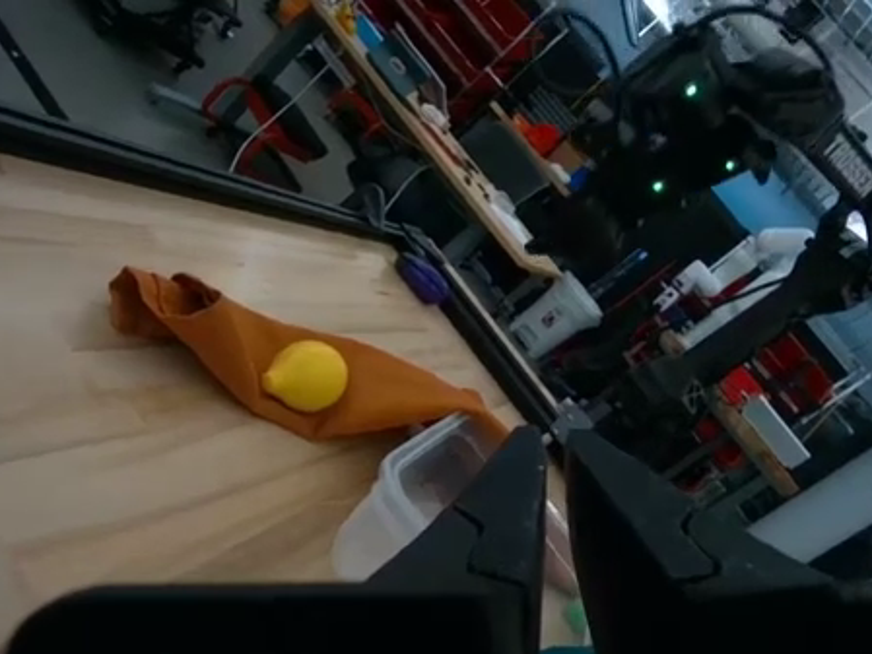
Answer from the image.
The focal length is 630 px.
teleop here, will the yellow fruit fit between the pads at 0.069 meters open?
Yes
